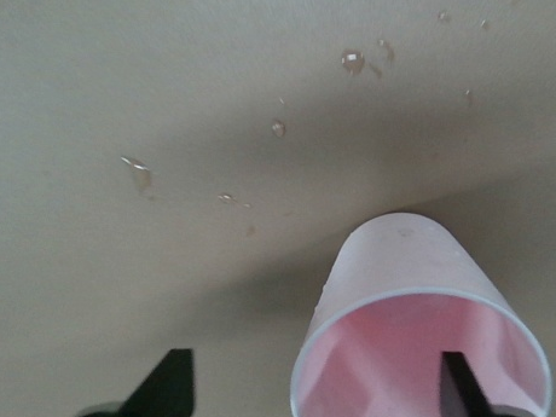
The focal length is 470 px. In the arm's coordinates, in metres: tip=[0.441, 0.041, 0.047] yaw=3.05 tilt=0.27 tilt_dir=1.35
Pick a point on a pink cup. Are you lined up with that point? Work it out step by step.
Pink cup: pixel (349, 398)
Going straight down, the gripper lands at: (317, 366)
Gap right in the picture ≈ 0.011 m
Gap up in the picture ≈ -0.015 m
Picture right, in the arm's axes = (cos(yaw), sin(yaw)) = (cos(3.05), sin(3.05)) = (-0.996, 0.091)
Picture up, in the arm's axes = (-sin(yaw), cos(yaw)) = (-0.091, -0.996)
Move = gap right × picture right + gap up × picture up = 0.011 × (-0.996, 0.091) + (-0.015) × (-0.091, -0.996) = (-0.010, 0.016) m
Goal = tip + move = (0.441, 0.041) + (-0.010, 0.016) = (0.431, 0.057) m
Distance to move = √((-0.010)² + 0.016²) = 0.019 m
Lined up (within 0.02 m)? 0.019 < 0.02, so yes
